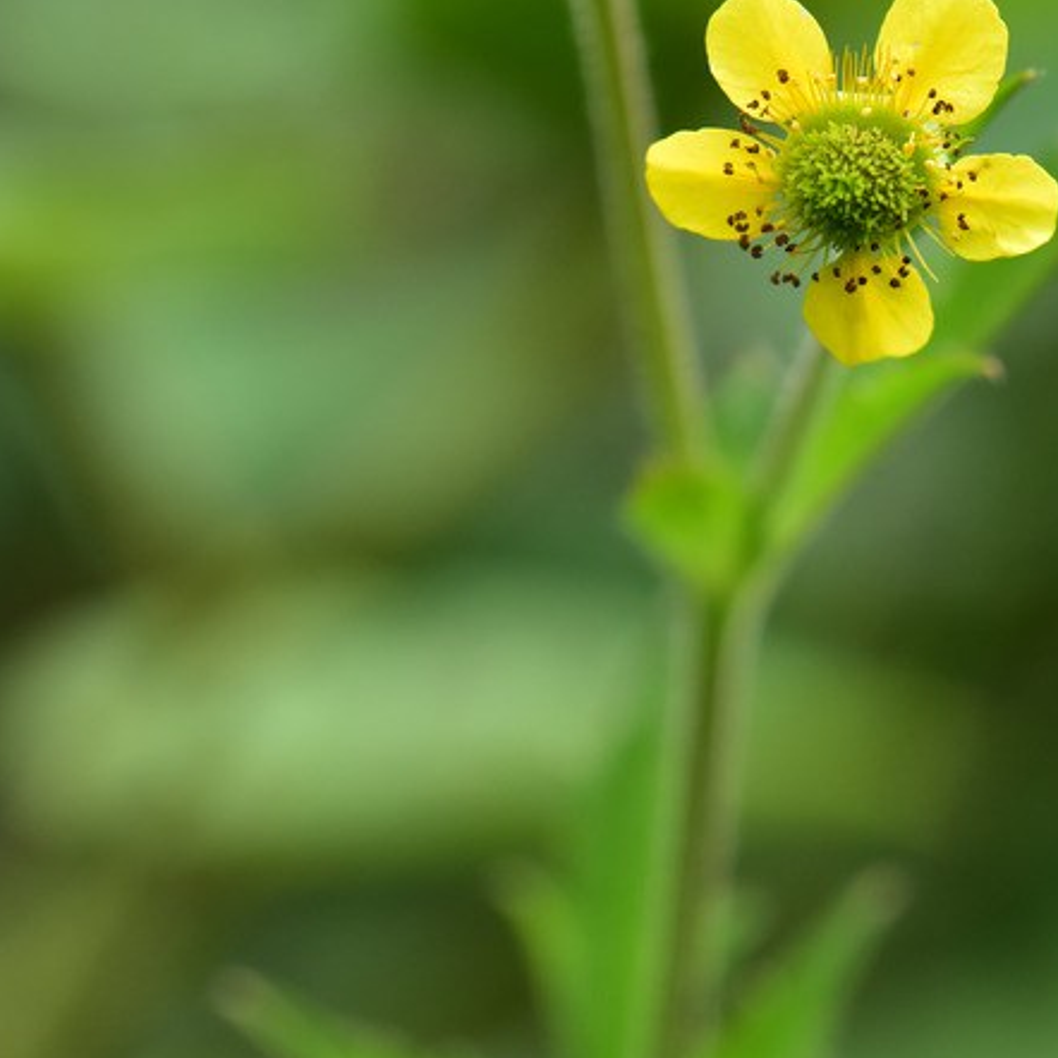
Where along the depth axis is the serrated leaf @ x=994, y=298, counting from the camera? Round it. 0.17 meters
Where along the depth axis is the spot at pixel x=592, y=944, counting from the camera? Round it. 0.20 meters
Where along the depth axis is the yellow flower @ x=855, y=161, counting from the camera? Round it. 0.16 meters
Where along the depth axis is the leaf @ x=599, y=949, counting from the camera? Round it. 0.20 meters
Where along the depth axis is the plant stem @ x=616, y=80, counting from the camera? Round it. 0.17 meters
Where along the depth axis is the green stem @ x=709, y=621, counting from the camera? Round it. 0.18 meters
